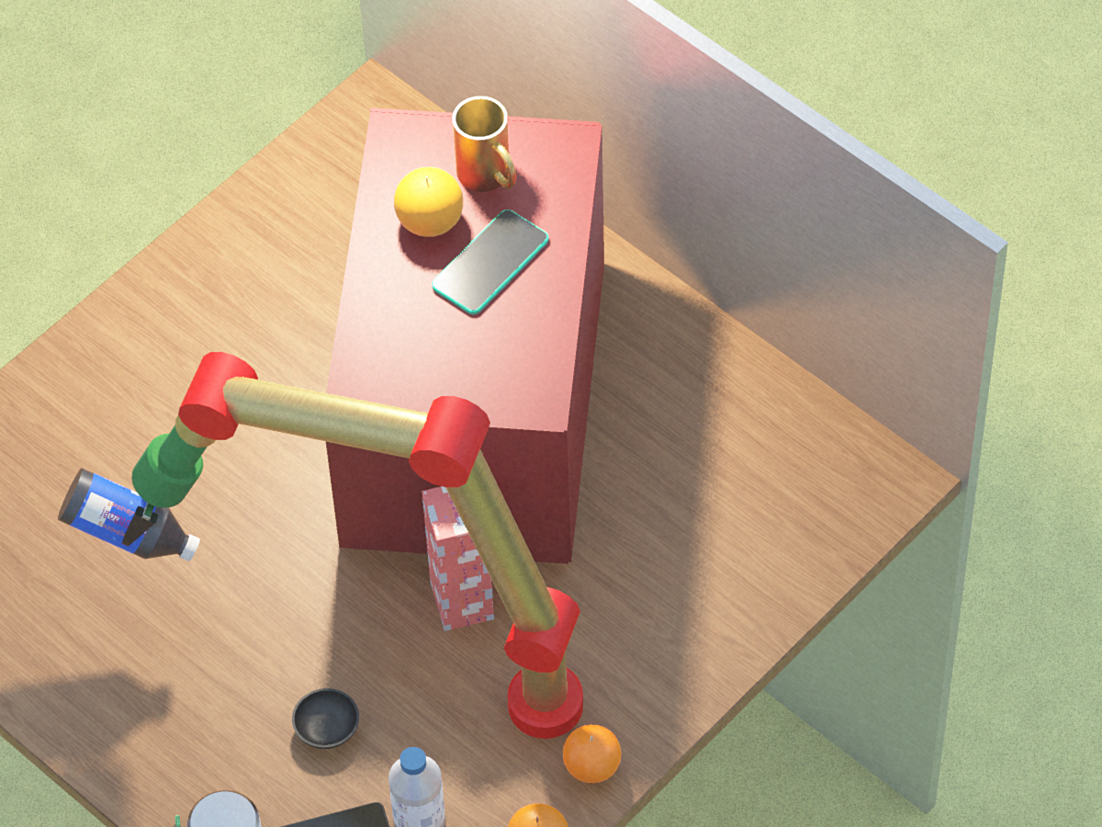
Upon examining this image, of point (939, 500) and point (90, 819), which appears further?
point (90, 819)

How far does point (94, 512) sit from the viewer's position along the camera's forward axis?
451.2 centimetres

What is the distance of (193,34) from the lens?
632.2cm

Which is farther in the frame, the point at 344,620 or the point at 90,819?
the point at 90,819

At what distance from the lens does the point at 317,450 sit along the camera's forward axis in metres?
4.81

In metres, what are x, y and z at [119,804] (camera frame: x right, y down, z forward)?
(-0.512, 0.464, 4.539)

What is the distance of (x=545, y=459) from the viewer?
4.52 metres

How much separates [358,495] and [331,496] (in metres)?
0.15

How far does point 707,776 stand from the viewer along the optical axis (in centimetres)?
552.6

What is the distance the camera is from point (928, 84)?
6.23 meters

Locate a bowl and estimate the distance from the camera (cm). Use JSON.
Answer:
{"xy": [325, 718], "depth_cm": 459.4}

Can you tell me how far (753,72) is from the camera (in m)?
4.51

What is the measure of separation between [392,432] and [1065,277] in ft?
6.83

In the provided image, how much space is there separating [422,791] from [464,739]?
0.18 m

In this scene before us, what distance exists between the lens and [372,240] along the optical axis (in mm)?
4632

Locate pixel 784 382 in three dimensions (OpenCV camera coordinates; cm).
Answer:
(29.7, -3.9, 485.6)

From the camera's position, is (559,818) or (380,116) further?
(380,116)

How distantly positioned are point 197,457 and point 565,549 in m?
0.52

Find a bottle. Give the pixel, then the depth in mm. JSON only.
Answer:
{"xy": [115, 514], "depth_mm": 4517}
